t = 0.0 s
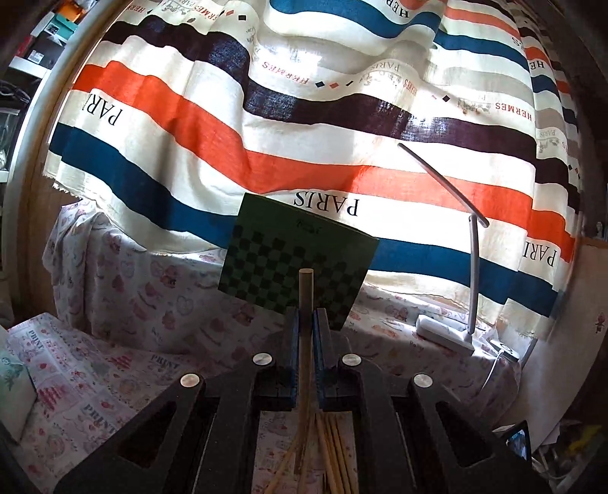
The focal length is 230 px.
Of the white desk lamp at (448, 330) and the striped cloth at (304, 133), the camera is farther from the white desk lamp.
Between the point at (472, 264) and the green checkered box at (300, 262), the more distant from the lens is the point at (472, 264).
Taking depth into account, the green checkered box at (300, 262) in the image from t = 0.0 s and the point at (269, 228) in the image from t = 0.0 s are 5.5 centimetres apart.
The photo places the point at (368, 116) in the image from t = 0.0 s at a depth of 30.7 centimetres.
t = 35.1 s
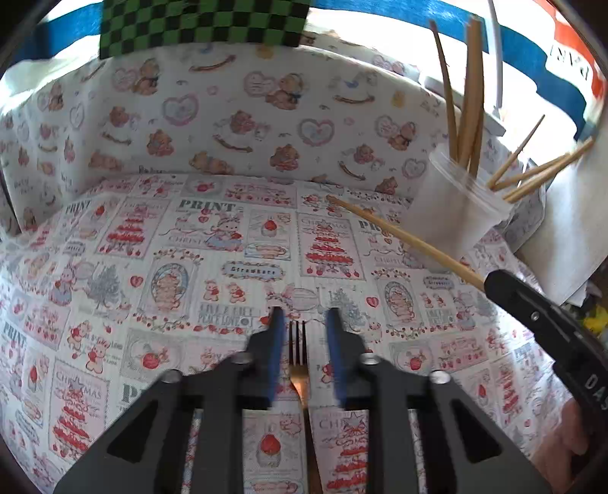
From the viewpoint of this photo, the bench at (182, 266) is 15.3 centimetres away.
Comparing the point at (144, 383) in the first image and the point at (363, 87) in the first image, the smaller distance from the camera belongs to the point at (144, 383) in the first image.
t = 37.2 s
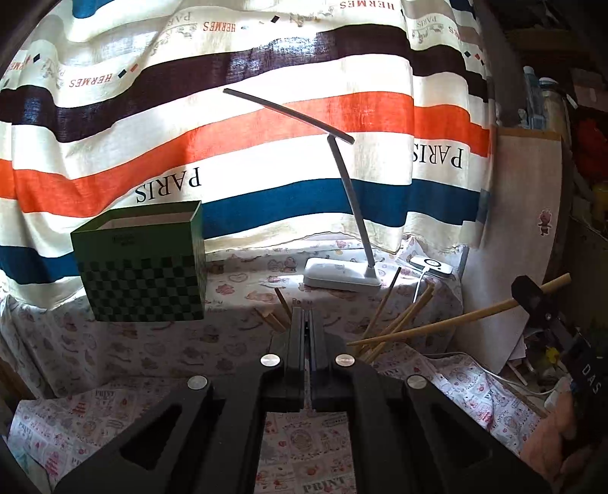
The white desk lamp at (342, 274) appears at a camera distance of 38.3 centimetres.
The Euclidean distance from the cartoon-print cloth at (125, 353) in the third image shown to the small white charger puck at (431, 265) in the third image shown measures 60.9 centimetres.
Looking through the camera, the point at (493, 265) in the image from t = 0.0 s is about 32.0 centimetres away.
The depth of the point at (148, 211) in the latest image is 31.9 centimetres.
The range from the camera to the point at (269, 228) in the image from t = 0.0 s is 27.4 centimetres.
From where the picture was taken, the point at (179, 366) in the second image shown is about 11.0 centimetres away.
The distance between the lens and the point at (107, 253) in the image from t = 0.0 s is 30.6 centimetres.
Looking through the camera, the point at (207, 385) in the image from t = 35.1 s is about 6.2 centimetres away.
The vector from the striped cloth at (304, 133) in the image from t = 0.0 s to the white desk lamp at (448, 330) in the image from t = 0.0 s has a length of 42.6 centimetres.
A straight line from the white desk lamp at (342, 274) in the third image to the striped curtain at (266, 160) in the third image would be 22.8 centimetres long.
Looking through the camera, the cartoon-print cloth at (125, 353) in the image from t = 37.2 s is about 27.5 centimetres away.
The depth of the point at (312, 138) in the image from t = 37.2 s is 35.2 centimetres.
